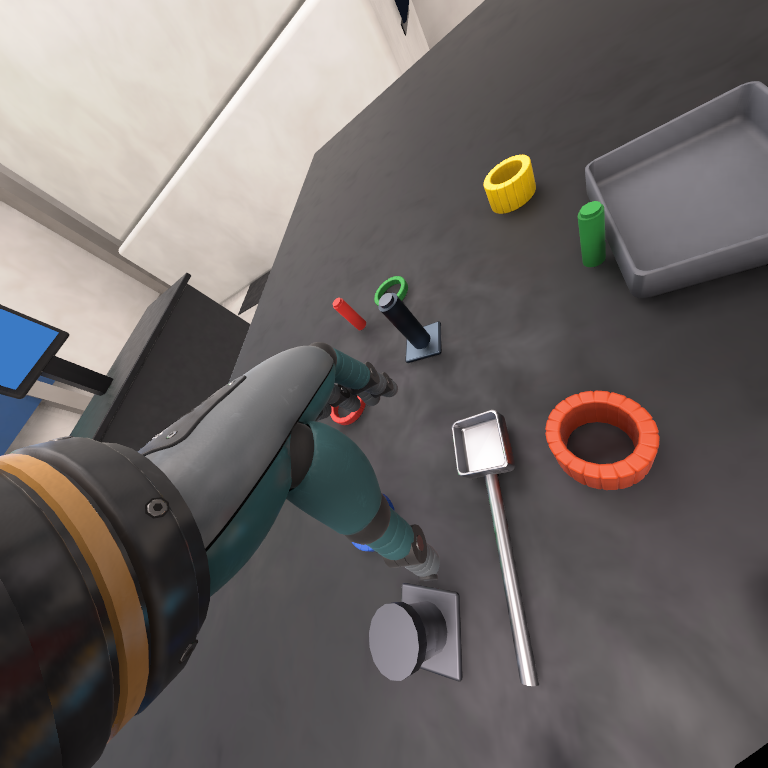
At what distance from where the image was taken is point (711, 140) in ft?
0.941

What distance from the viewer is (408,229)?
0.544m

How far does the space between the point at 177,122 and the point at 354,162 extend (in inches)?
101.25

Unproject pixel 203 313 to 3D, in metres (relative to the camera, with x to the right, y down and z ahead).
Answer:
(-1.503, -0.587, 2.422)

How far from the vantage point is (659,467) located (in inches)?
8.29

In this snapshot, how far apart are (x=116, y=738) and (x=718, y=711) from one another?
680 millimetres

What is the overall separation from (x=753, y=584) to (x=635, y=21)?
28.65 inches

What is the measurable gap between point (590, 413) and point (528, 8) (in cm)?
99.1

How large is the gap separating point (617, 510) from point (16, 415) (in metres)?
5.194

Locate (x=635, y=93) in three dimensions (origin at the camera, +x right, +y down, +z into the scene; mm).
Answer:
(324, -374, 374)

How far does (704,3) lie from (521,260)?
1.355 feet

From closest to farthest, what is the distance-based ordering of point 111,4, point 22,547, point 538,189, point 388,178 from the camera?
point 22,547 → point 538,189 → point 388,178 → point 111,4

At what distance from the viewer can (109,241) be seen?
4220 millimetres

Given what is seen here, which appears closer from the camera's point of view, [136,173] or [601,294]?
[601,294]

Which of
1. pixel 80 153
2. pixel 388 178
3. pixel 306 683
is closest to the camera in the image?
pixel 306 683

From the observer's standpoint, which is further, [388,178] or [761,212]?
[388,178]

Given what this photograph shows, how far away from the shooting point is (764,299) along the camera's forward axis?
21.8 cm

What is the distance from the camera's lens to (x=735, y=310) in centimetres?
22.4

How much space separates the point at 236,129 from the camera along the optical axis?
226.4 centimetres

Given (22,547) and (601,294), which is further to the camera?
(601,294)

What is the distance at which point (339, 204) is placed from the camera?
2.634 ft

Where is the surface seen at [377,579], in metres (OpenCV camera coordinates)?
(-0.007, 0.196, 0.292)

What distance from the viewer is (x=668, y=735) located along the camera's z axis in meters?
0.162
